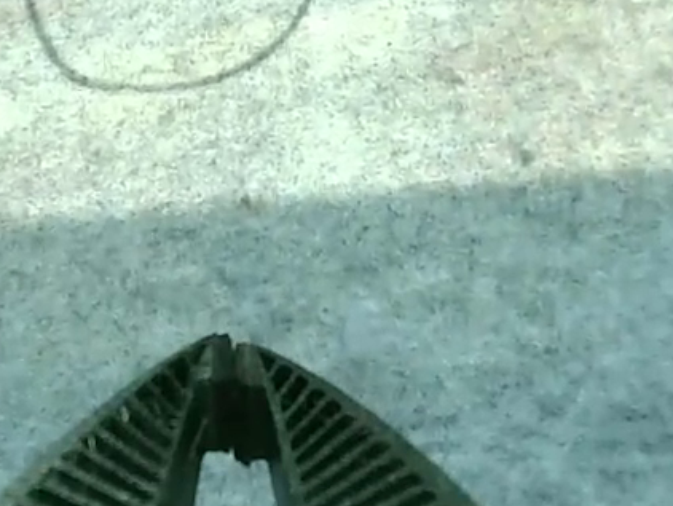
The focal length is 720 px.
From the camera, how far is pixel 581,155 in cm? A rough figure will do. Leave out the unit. 19
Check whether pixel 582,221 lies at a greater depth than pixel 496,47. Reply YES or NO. NO
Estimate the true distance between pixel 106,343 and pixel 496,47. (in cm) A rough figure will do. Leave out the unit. 14
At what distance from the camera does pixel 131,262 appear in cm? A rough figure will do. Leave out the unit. 18
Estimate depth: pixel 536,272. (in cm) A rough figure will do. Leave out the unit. 18
